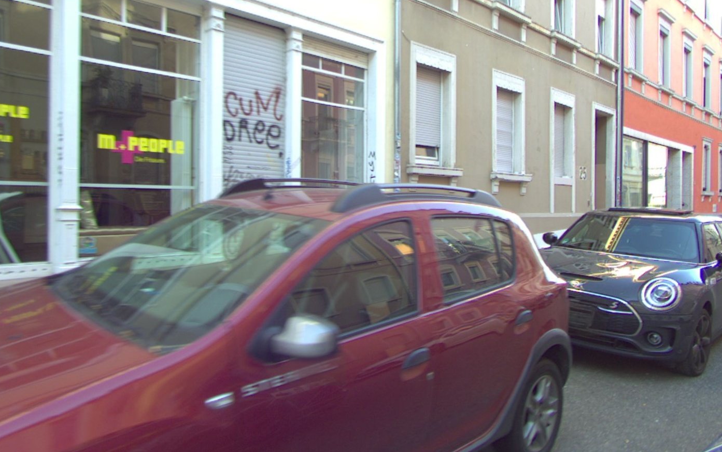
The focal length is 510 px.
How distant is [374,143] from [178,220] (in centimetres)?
565

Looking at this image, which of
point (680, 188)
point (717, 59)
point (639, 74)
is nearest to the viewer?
point (639, 74)

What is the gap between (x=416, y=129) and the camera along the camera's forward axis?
8639 millimetres

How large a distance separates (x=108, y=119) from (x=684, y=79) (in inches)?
773

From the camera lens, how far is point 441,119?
941cm

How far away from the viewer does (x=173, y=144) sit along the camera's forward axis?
18.7 ft

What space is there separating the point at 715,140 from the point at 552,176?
15.0 metres

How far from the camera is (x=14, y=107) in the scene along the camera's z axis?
14.9 feet

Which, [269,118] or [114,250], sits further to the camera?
[269,118]

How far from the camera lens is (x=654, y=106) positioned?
17.3m

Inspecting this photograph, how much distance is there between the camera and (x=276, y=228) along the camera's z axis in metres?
2.18

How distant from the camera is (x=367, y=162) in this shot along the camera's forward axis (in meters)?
8.18

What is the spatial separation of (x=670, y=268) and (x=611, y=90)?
36.0 ft

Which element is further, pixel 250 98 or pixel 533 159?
pixel 533 159

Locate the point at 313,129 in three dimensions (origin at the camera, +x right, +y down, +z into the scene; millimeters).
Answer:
(-870, -1690, 9289)

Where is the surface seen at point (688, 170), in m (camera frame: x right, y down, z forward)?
(12.39, -2.06, 21.19)

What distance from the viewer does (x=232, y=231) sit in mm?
2286

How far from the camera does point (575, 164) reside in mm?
13115

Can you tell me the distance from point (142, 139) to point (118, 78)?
4.00 meters

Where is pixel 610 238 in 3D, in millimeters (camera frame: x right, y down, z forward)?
(3304, 157, 7343)

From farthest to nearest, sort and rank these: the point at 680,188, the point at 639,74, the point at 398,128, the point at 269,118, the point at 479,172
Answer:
the point at 680,188 → the point at 639,74 → the point at 479,172 → the point at 398,128 → the point at 269,118

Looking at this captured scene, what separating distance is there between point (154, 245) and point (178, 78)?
4.59 meters

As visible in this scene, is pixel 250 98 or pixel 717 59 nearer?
pixel 250 98
